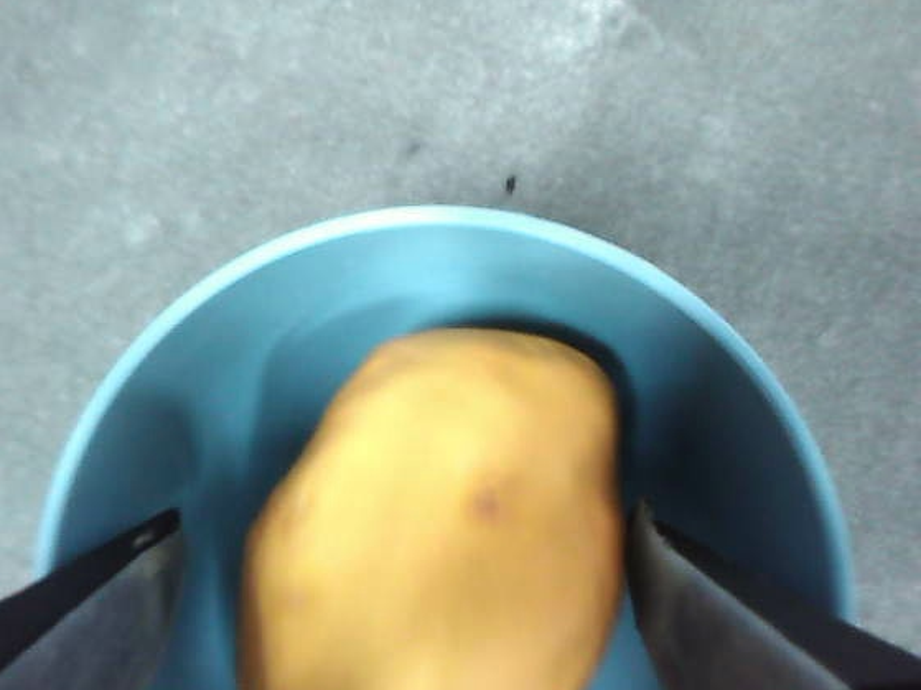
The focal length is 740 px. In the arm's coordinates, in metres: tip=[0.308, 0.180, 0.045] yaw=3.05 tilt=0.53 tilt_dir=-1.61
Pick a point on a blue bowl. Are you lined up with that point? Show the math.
Blue bowl: pixel (198, 374)
Spot straight below the gripper: (406, 529)
Error right in the picture: about -0.037 m
Error up in the picture: about 0.026 m
Picture right, in the arm's axes = (cos(yaw), sin(yaw)) = (cos(3.05), sin(3.05)) = (-0.996, 0.091)
Picture up, in the arm's axes = (-sin(yaw), cos(yaw)) = (-0.091, -0.996)
Move = error right * picture right + error up * picture up = -0.037 * (-0.996, 0.091) + 0.026 * (-0.091, -0.996) = (0.034, -0.029) m
Target = tip + move = (0.308, 0.180) + (0.034, -0.029) = (0.342, 0.151) m
Distance to move = sqrt(0.034^2 + (-0.029)^2) = 0.045 m
Lined up (within 0.02 m)? 0.045 >= 0.02, so no
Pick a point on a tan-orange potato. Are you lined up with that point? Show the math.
Tan-orange potato: pixel (434, 554)
Spot straight below the gripper: (406, 529)
Error right in the picture: about 0.004 m
Error up in the picture: about -0.003 m
Picture right, in the arm's axes = (cos(yaw), sin(yaw)) = (cos(3.05), sin(3.05)) = (-0.996, 0.091)
Picture up, in the arm's axes = (-sin(yaw), cos(yaw)) = (-0.091, -0.996)
Move = error right * picture right + error up * picture up = 0.004 * (-0.996, 0.091) + (-0.003) * (-0.091, -0.996) = (-0.004, 0.003) m
Target = tip + move = (0.308, 0.180) + (-0.004, 0.003) = (0.304, 0.183) m
Distance to move = sqrt((-0.004)^2 + 0.003^2) = 0.005 m
Lined up (within 0.02 m)? 0.005 < 0.02, so yes
